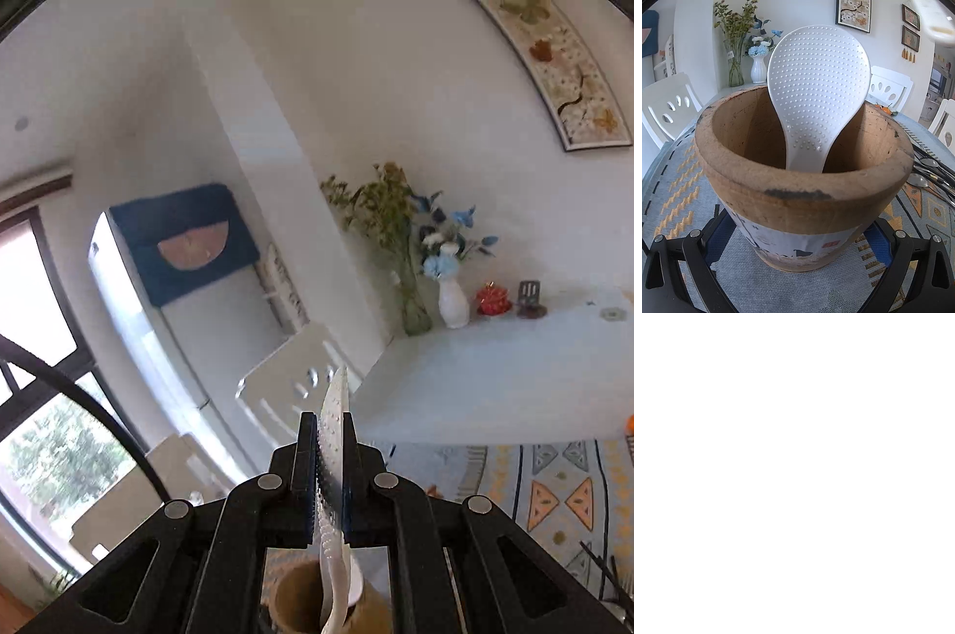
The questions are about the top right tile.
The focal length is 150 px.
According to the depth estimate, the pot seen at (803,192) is 3.1 centimeters from the camera.
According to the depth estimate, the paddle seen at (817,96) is 8.1 centimeters from the camera.
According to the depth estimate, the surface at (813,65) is 7.6 centimeters from the camera.
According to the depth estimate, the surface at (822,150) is 8.8 centimeters from the camera.
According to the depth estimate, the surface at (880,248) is 6.4 centimeters from the camera.
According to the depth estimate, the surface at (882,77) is 66.4 centimeters from the camera.
